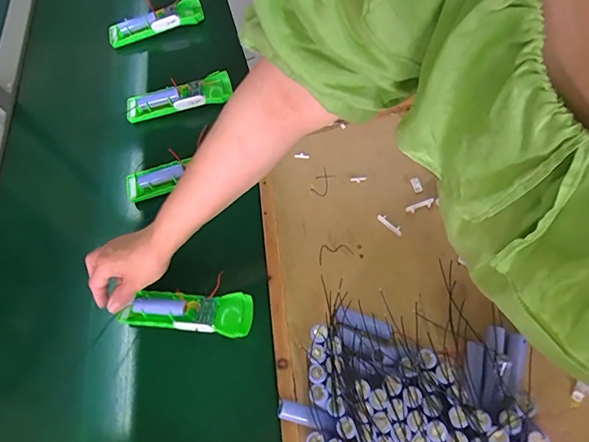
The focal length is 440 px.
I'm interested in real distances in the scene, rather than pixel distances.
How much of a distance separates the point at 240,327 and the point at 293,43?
1.060ft

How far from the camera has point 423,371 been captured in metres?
0.420

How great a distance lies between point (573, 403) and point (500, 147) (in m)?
0.343

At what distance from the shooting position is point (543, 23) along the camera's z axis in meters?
0.213

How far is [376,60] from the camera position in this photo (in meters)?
0.304

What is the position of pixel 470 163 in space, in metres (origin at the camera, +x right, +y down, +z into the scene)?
(0.119, -0.039, 0.294)

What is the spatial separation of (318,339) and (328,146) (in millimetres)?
289

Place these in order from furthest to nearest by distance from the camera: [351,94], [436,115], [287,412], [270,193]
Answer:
[270,193] → [287,412] → [351,94] → [436,115]

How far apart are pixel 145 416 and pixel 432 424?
326 millimetres

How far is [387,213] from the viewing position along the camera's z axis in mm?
567

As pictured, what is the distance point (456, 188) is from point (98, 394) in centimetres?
101.2

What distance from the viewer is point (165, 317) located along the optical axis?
51.9 centimetres

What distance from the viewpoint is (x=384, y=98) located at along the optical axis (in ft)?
1.238

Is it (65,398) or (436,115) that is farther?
(65,398)

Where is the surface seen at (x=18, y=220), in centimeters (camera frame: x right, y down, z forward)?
(-60.0, -0.1, 94.6)

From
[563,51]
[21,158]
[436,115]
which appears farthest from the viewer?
[21,158]

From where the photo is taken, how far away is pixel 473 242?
355 millimetres

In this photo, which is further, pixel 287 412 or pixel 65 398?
pixel 65 398

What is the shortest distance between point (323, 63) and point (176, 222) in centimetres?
23.2

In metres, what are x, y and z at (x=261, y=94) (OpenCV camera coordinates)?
(-0.030, -0.115, 0.398)

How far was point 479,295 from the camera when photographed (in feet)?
1.681

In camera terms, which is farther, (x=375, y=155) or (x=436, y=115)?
(x=375, y=155)

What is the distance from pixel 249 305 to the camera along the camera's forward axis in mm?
525
